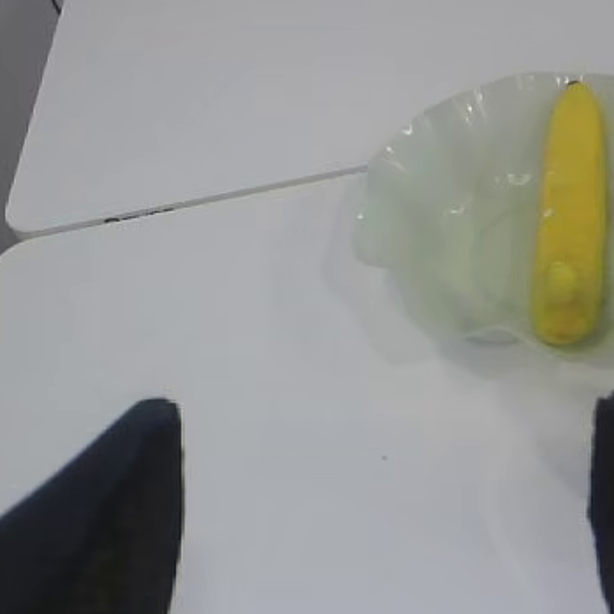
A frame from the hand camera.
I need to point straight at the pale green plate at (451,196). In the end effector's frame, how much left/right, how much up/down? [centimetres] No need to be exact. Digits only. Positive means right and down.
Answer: (5, 10)
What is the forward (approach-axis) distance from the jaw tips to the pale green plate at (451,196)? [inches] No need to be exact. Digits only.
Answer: 16
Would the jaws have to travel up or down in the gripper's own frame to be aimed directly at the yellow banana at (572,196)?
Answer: down
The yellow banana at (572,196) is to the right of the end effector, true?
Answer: Yep
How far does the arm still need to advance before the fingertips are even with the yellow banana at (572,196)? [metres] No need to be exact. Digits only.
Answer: 0.36
